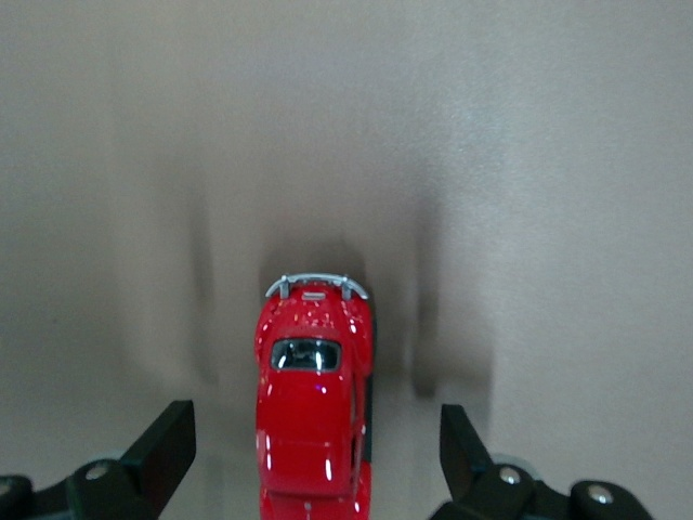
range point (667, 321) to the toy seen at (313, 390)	14.0 cm
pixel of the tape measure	No tape measure visible
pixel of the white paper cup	Not in frame
